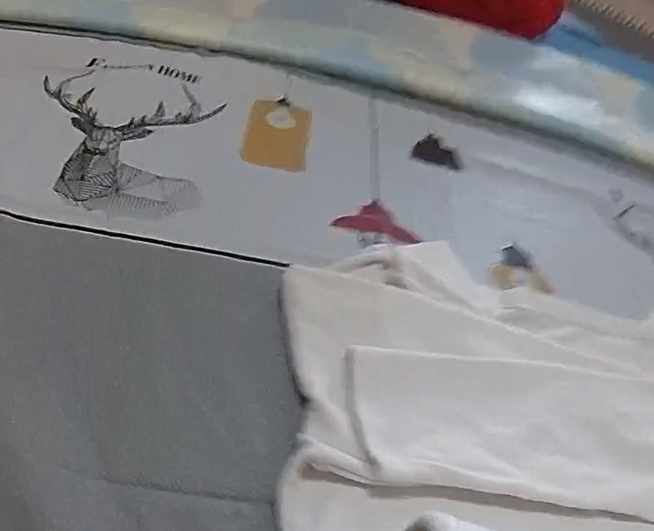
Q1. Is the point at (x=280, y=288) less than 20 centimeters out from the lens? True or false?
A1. False

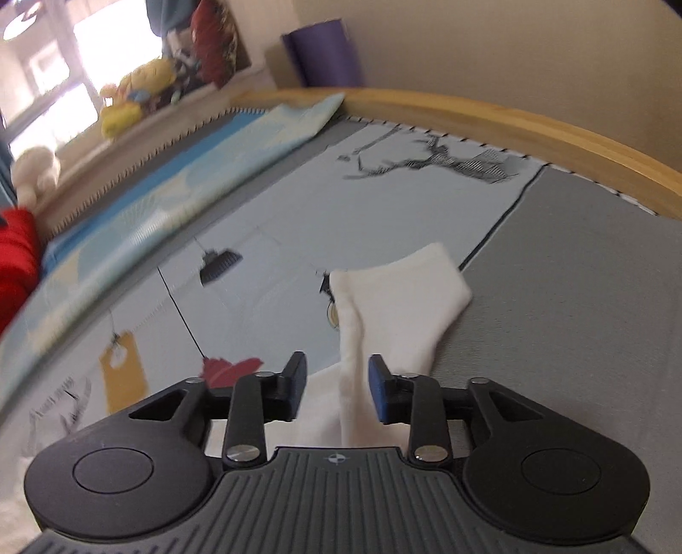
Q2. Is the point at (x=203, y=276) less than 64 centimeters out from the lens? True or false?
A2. True

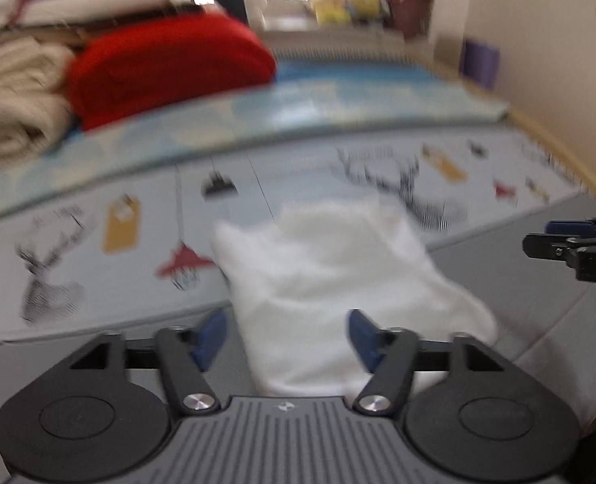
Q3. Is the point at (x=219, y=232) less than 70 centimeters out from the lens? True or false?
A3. True

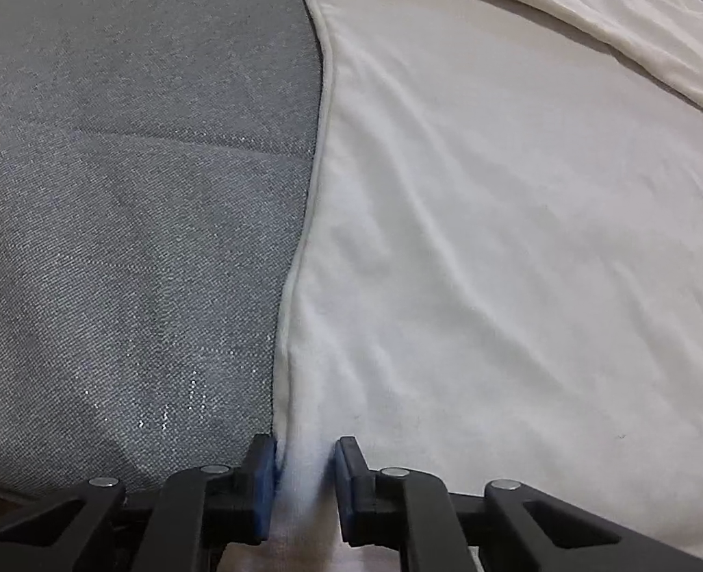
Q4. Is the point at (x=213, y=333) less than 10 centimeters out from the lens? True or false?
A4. False

